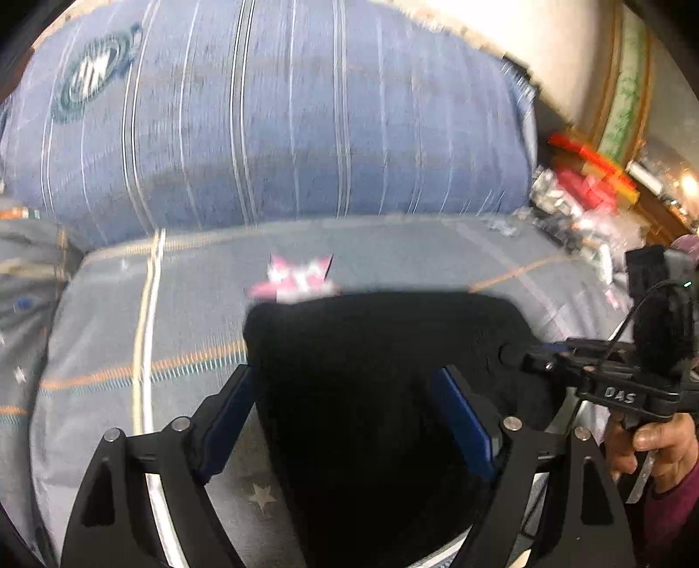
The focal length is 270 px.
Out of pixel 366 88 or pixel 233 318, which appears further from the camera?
pixel 366 88

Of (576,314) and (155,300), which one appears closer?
(155,300)

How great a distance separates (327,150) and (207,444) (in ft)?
1.29

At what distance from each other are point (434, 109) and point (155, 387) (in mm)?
577

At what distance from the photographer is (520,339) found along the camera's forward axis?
164mm

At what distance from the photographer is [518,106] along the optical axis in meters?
0.47

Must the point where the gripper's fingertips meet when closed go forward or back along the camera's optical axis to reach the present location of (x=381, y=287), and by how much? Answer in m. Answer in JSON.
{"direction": "forward", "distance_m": 0.144}

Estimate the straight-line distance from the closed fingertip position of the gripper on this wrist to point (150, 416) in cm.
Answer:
15.2

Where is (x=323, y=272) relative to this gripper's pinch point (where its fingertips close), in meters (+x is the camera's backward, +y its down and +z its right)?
(-0.149, -0.057, -0.025)

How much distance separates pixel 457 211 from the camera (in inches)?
21.54

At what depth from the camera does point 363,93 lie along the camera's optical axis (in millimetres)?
339

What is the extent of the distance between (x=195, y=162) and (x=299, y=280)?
0.727ft

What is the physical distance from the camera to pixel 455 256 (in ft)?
1.15

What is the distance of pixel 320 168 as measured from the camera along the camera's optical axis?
1.211 feet

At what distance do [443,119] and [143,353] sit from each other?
58.3 cm

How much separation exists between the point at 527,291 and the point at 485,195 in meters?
0.35

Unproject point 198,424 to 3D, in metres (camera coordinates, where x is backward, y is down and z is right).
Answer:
(-0.070, 0.043, -0.049)

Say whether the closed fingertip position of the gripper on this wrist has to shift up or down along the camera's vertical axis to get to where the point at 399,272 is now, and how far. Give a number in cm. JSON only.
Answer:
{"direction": "up", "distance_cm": 5.9}

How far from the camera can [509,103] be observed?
0.47 meters

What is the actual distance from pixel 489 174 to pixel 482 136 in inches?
3.76

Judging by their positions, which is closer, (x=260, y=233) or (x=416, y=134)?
(x=260, y=233)

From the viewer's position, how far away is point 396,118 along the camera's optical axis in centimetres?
38.1

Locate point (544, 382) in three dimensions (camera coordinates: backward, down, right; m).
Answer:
(-0.149, 0.065, 0.143)

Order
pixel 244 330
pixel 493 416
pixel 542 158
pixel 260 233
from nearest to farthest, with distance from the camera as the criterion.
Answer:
pixel 493 416 < pixel 244 330 < pixel 260 233 < pixel 542 158

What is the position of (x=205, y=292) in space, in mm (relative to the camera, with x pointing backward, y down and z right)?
(-236, -1, -139)

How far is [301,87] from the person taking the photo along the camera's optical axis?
11.67 inches

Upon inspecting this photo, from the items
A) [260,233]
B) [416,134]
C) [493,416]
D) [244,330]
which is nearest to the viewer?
[493,416]
